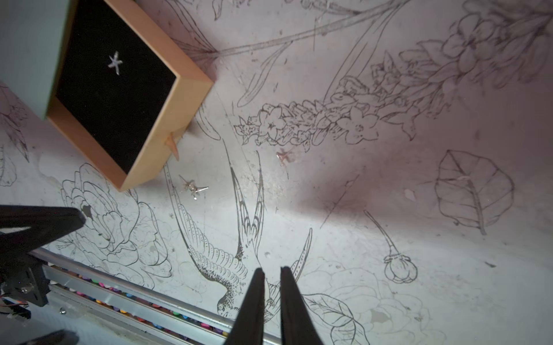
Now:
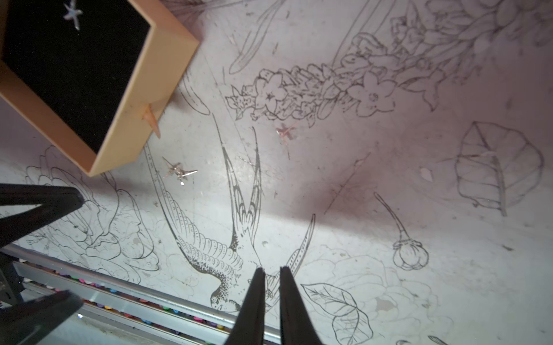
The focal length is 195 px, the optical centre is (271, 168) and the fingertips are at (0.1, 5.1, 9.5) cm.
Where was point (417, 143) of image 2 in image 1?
[399, 168]
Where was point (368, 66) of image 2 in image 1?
[354, 103]
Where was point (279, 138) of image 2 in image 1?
[279, 161]
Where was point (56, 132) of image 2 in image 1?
[94, 154]
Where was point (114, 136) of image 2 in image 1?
[142, 159]
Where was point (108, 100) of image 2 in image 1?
[138, 130]
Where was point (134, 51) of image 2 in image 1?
[162, 93]
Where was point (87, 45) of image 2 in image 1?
[124, 86]
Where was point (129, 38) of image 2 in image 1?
[159, 82]
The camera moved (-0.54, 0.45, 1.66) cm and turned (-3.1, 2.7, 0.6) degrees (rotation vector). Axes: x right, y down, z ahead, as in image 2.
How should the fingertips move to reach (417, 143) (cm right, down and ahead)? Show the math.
In image 1: (399, 168)
Lens distortion: small
Corrected for the turn = (399, 168) rotated by (3.1, -2.7, -0.6) degrees = (386, 156)
Shift in x = 386 - 417 = -31 px
Pixels from centre = 386 - 271 = 115 px
Depth = (focal length × move right - pixels from centre × move ahead) / shift = (195 × (-0.54) - 115 × 1.66) / (-31) = (-105.3 - 190.9) / (-31) = -296.2 / (-31) = 9.6 cm
Right of the camera = (x - centre x) × depth / focal length = (417 - 271) × 9.6 / 195 = 7.2 cm
Down from the camera = (y - centre y) × depth / focal length = (143 - 168) × 9.6 / 195 = -1.2 cm
Offset = (right, down, depth) - fingertips = (7.2, -1.2, 9.6) - (0.1, 5.1, 9.5) = (7.1, -6.3, 0.1) cm
Would the fingertips close on that exact spot? no
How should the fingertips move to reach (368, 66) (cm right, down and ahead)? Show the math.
In image 1: (354, 103)
Lens distortion: small, but non-square pixels can throw off triangulation
Depth by eye ≈ 9.2 cm
Right of the camera ≈ 4.6 cm
Down from the camera ≈ -4.5 cm
Offset = (right, down, depth) - fingertips = (4.6, -4.5, 9.2) - (0.1, 5.1, 9.5) = (4.5, -9.6, -0.3) cm
Would the fingertips close on that exact spot? no
